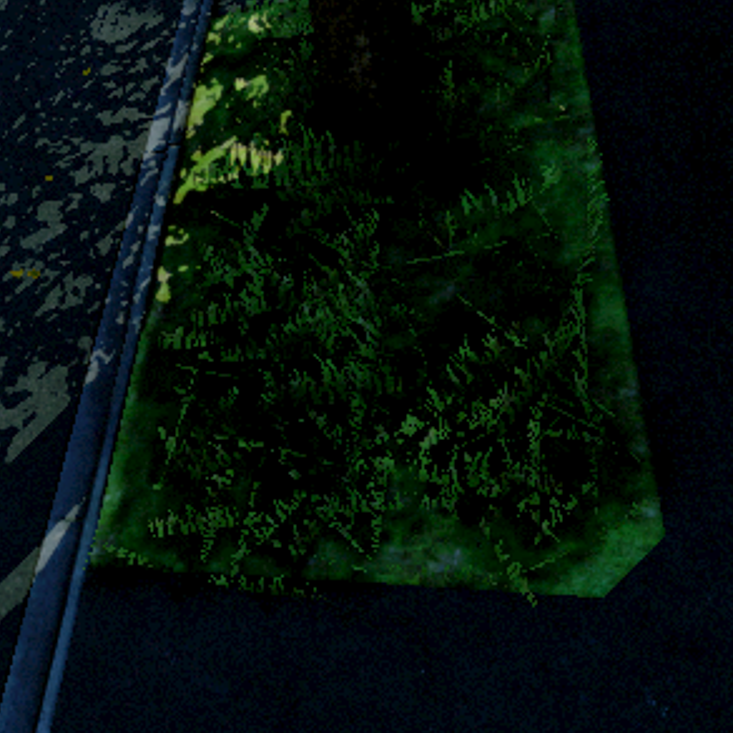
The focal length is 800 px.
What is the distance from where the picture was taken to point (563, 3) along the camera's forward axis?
18.5ft

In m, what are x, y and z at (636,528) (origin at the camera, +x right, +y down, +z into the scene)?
(1.13, 0.67, 3.95)

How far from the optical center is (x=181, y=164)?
18.5 ft

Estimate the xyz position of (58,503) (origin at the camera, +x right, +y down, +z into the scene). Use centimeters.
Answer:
(-177, 78, 448)

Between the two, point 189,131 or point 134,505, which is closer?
point 134,505

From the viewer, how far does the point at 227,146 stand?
5.62 meters

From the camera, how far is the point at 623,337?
4.39 meters

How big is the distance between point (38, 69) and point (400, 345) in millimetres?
4351

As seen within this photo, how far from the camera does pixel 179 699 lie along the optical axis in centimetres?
389

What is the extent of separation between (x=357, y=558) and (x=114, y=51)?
4784mm

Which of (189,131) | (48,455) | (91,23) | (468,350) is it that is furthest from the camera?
(91,23)

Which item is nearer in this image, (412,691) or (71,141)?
(412,691)

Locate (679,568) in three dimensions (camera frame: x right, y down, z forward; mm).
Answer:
(1256, 810, 3842)

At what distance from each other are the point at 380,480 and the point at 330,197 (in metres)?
1.87

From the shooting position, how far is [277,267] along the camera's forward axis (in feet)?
16.4

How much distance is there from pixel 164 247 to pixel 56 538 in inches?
79.0

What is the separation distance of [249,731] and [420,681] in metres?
0.79

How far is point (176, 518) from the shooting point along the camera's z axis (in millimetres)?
4228

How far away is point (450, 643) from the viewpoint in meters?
3.82

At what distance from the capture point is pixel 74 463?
181 inches

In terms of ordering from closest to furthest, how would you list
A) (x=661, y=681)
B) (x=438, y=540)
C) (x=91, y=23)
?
(x=661, y=681) < (x=438, y=540) < (x=91, y=23)

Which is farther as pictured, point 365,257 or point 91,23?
point 91,23

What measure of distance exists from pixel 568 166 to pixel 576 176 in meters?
0.08
